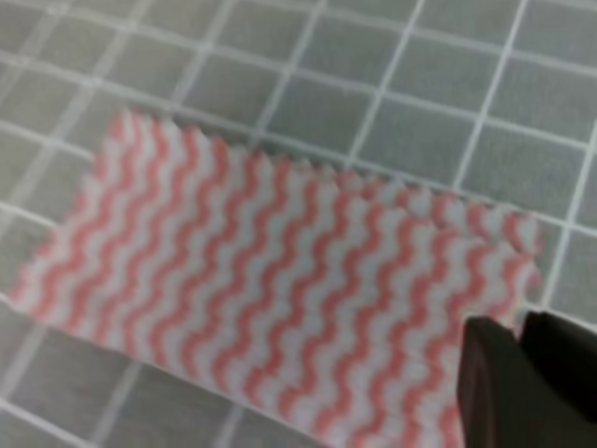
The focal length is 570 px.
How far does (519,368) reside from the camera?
8.6 cm

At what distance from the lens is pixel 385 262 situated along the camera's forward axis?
0.240m

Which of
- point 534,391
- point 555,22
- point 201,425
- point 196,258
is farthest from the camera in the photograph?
point 555,22

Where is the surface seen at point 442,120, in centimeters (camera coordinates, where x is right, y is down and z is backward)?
(7.1, -5.5, -26.4)

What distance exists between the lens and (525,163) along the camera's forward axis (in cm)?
25.1

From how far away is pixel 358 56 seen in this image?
28.3 centimetres

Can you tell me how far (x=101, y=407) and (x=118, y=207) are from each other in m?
0.090

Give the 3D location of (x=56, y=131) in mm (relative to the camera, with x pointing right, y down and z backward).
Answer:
(-117, -55, -289)

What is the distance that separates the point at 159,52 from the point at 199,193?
3.51 inches

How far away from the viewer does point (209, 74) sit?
29.1 cm

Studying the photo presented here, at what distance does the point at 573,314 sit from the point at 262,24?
20.3cm

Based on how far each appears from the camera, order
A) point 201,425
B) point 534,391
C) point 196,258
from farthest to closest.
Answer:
point 196,258 → point 201,425 → point 534,391

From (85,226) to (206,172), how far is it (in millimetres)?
61

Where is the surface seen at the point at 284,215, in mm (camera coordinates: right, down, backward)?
(-2, -12, -254)

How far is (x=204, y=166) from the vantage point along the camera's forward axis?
0.879ft

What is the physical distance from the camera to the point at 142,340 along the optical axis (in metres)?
0.240

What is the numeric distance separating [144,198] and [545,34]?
0.206 metres

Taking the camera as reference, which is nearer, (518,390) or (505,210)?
(518,390)

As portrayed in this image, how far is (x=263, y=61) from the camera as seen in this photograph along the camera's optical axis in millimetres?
290

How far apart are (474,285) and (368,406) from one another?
0.213 feet

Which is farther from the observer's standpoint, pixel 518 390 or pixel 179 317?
pixel 179 317

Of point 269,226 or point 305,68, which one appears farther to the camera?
point 305,68

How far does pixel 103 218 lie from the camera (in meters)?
0.265
